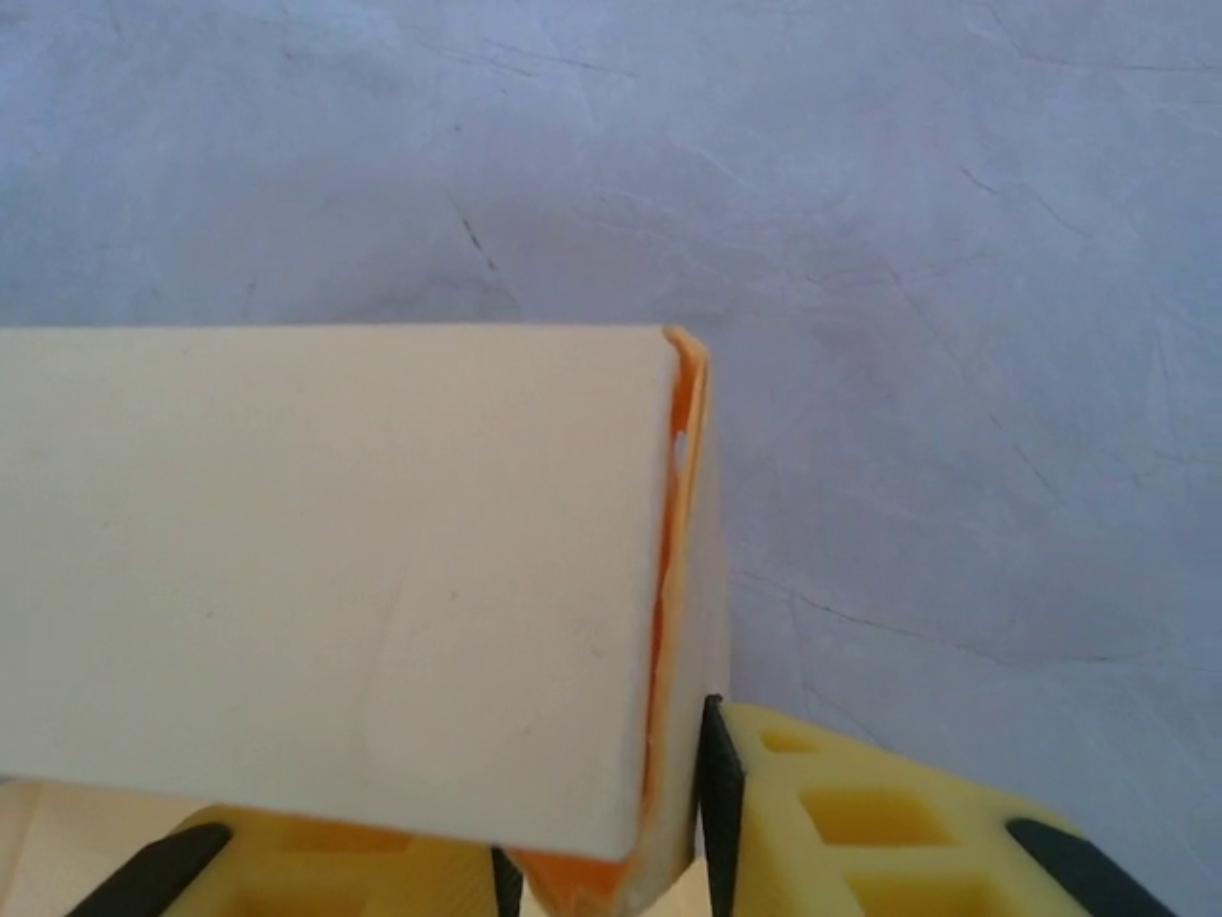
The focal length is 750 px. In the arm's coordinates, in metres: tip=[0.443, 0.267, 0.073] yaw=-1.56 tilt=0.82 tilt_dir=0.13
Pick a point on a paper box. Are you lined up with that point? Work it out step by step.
Paper box: pixel (346, 575)
Spot straight below the gripper: (614, 744)
Gap right in the picture ≈ -0.018 m
Gap up in the picture ≈ 0.013 m
Picture right, in the arm's axes = (cos(yaw), sin(yaw)) = (cos(-1.56), sin(-1.56)) = (0.011, -1.000)
Picture up, in the arm's axes = (-sin(yaw), cos(yaw)) = (1.000, 0.011)
Move = gap right · picture right + gap up · picture up = -0.018 · (0.011, -1.000) + 0.013 · (1.000, 0.011) = (0.013, 0.018) m
New position = tip + move = (0.443, 0.267) + (0.013, 0.018) = (0.456, 0.285) m
Length of the move = √(0.013² + 0.018²) = 0.022 m
Lined up (within 0.02 m)? 0.022 ≥ 0.02, so no
